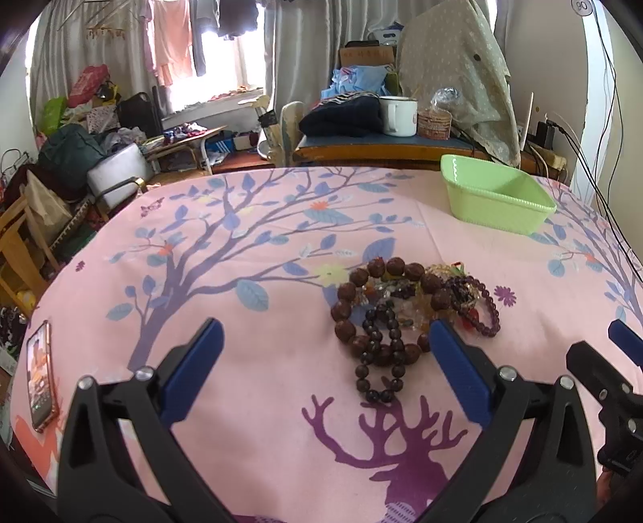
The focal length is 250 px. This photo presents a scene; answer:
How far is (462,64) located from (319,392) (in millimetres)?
626

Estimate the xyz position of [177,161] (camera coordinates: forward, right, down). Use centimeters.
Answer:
(148.6, -108.5, -67.8)

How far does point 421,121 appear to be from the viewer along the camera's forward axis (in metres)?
0.462

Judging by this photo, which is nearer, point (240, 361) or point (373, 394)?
point (373, 394)

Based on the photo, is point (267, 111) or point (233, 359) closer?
point (233, 359)

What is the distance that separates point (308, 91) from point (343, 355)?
5.233 feet

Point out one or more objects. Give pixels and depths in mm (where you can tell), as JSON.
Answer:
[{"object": "big brown bead bracelet", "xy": [346, 310]}, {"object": "white mug", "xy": [398, 115], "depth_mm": 443}, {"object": "purple bead bracelet", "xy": [482, 310]}, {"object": "small dark bead strand", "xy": [378, 362]}, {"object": "light green plastic basket", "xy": [498, 197], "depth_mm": 234}, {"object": "phone", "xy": [38, 382]}]

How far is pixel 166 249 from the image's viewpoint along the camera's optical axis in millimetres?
288

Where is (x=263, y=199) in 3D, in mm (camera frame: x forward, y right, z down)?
(375, -98, -86)

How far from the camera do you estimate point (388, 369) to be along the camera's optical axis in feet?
0.515

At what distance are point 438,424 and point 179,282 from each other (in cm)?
27.4

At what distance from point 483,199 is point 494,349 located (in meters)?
0.180

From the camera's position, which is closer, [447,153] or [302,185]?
[302,185]

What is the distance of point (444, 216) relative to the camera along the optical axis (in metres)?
0.301

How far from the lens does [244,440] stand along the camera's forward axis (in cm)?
12.1

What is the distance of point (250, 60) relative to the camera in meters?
1.390

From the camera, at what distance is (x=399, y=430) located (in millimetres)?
121

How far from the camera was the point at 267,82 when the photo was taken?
52.18 inches
